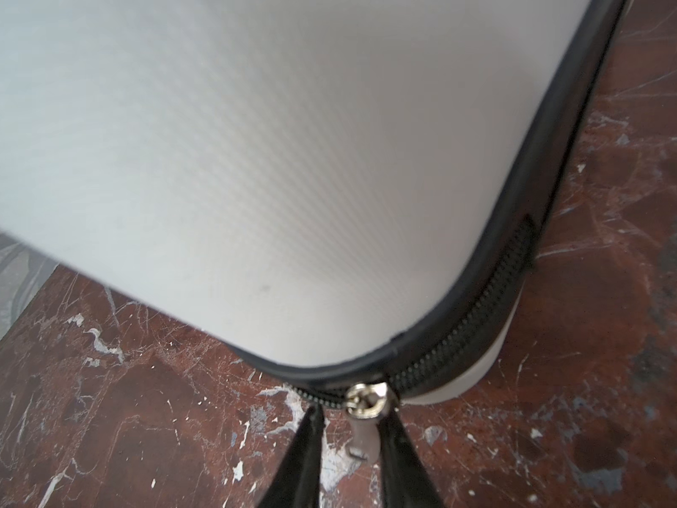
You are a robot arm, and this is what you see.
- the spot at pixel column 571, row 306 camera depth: 6.1 in.
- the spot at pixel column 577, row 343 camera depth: 5.7 in.
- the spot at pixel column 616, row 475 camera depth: 4.7 in.
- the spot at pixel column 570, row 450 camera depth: 5.0 in.
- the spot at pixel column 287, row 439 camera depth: 7.5 in.
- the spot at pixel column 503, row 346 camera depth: 6.3 in.
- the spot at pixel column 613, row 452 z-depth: 4.8 in.
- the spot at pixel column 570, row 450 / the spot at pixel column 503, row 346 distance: 1.9 in.
